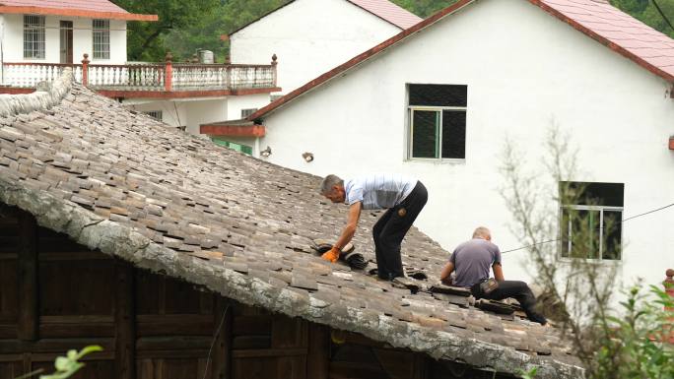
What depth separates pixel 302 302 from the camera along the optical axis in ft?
27.6

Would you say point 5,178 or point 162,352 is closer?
point 5,178

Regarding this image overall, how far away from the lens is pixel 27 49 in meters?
41.9

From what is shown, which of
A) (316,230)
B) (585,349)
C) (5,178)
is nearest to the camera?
(585,349)

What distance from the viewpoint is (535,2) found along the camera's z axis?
22109 millimetres

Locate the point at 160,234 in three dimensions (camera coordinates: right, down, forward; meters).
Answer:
(-1.14, 0.29, 8.54)

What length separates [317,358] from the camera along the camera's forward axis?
974 centimetres

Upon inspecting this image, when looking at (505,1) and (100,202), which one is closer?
(100,202)

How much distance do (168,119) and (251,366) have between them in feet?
111

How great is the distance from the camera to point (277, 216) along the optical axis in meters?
12.9

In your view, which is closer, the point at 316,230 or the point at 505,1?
the point at 316,230

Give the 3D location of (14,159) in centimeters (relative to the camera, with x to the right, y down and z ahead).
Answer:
(-212, -19, 870)

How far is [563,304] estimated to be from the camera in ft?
20.8

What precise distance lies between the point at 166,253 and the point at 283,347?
6.06 feet

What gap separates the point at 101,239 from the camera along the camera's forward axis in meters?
8.15

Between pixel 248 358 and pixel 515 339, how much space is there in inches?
77.8

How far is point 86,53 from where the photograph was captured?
4253cm

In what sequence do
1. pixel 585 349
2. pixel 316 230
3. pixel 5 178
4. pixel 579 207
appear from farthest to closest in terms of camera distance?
pixel 579 207 > pixel 316 230 > pixel 5 178 > pixel 585 349

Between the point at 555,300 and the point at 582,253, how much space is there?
18.5 inches

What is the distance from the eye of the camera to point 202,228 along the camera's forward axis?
941 cm

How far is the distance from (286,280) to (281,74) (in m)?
42.8

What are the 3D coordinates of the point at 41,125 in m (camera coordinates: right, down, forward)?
(-2.41, -0.52, 10.84)

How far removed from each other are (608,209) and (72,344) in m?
14.5
